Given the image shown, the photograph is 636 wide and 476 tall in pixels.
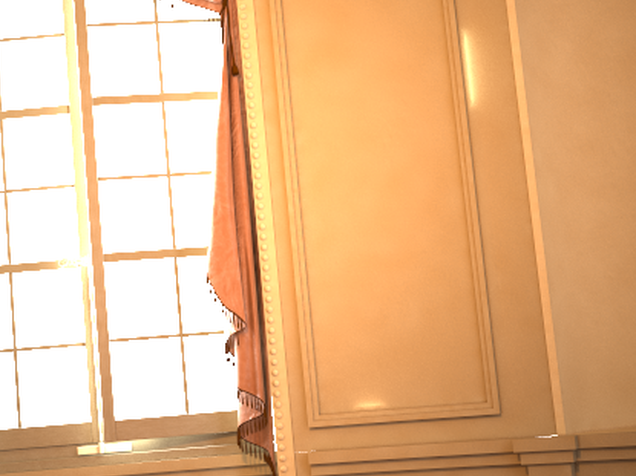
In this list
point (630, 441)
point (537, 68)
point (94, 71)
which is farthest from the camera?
point (94, 71)

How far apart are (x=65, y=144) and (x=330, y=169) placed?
1.11 metres

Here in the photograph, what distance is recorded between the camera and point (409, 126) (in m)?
4.99

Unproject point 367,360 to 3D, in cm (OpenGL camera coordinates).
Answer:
(17, -44, -497)

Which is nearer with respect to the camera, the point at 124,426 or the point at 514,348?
the point at 514,348

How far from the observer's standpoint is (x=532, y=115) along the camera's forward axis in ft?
15.9

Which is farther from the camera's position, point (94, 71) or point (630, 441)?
point (94, 71)

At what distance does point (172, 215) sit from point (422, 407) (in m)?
1.23

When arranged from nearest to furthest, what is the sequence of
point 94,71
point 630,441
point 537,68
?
point 630,441 → point 537,68 → point 94,71

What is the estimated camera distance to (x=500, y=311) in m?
4.82

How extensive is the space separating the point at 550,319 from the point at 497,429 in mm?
428

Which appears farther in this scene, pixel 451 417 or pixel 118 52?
pixel 118 52

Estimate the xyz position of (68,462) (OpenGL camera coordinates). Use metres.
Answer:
(-0.96, -0.87, -5.20)

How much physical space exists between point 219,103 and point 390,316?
1.02 m

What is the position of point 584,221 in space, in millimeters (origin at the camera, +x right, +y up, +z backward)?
(948, 62, -4953)

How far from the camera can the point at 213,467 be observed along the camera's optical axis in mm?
5208

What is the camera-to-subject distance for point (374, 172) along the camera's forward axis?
5.01m

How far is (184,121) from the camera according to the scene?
5356 millimetres

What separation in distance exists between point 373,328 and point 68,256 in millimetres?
1260

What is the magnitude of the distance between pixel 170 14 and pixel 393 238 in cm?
131

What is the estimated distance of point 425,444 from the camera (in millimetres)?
4838

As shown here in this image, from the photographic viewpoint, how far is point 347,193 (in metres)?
5.04

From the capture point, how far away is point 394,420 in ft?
16.1
